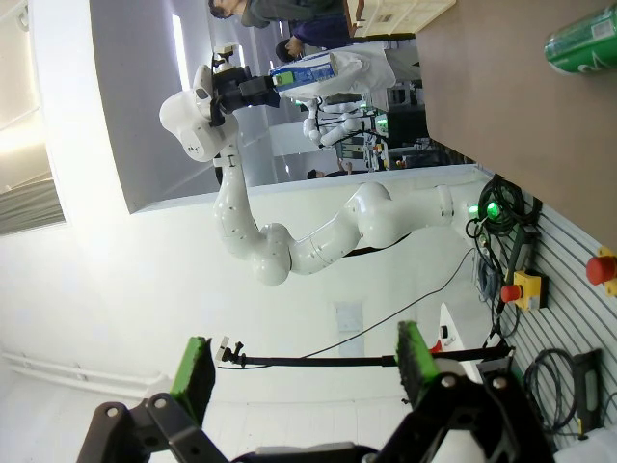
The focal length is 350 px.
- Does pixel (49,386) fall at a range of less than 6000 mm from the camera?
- yes
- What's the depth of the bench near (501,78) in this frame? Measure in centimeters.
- The camera is separated from the bench near (501,78) by 47.1 cm.
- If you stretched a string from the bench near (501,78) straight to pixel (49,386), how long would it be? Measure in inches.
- Straight-line distance, the bench near (501,78) to pixel (49,386): 159.2 in.
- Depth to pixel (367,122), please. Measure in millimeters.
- Pixel (367,122) has a depth from the camera of 2882 mm.
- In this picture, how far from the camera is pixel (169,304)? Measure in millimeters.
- The z-distance from the camera to pixel (169,304) is 2206 mm.
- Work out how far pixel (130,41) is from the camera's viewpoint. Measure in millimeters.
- Pixel (130,41) appears at a camera distance of 1951 mm.
